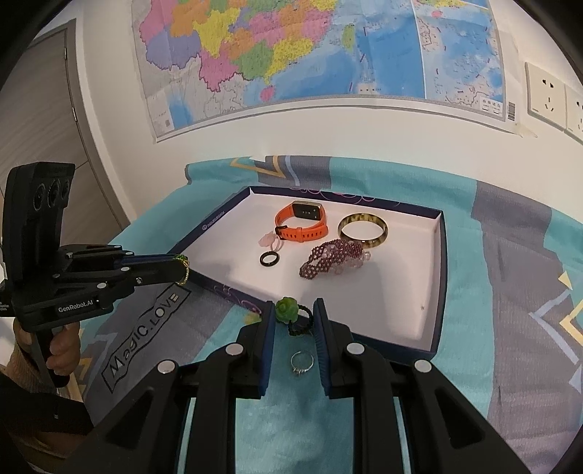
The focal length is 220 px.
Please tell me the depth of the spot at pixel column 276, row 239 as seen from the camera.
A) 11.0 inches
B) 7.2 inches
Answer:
A
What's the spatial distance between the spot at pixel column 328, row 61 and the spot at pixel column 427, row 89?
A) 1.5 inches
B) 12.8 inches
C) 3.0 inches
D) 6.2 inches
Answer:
D
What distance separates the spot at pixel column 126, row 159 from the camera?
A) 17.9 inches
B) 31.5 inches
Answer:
B
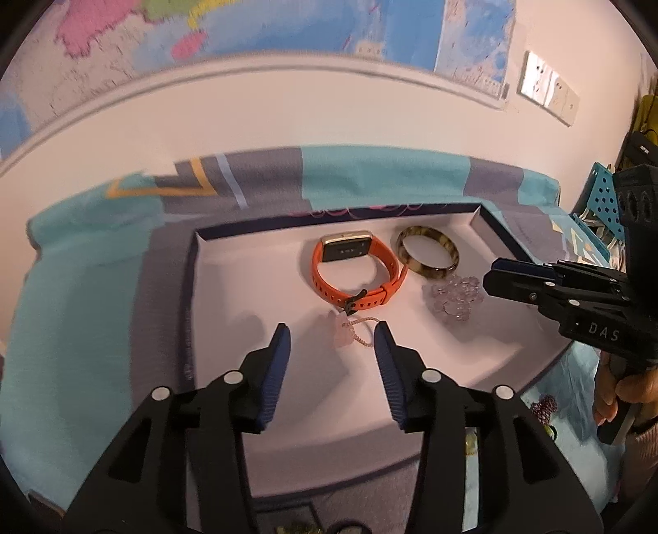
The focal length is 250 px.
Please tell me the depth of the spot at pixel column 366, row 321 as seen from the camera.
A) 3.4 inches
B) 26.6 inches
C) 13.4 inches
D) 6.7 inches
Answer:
D
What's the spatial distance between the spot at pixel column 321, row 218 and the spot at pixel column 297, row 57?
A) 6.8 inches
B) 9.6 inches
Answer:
A
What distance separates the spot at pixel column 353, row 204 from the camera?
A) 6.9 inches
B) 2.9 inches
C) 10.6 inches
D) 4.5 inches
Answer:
C
